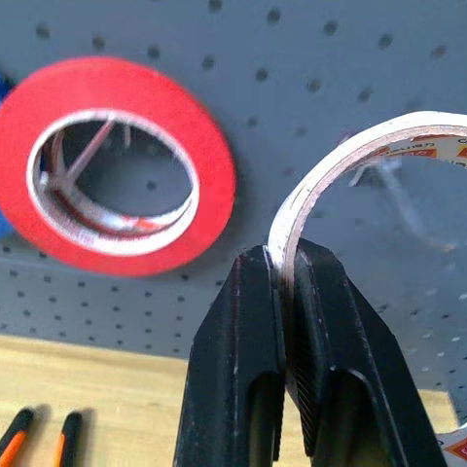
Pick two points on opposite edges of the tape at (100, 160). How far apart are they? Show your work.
Actual span ≈ 12.3 cm
Edges: (6, 98), (215, 237)
Apparent span = √((215 - 6)² + (237 - 98)²) = 251 px
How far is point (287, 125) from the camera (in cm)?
20.1
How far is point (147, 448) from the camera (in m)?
0.28
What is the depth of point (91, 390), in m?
0.31
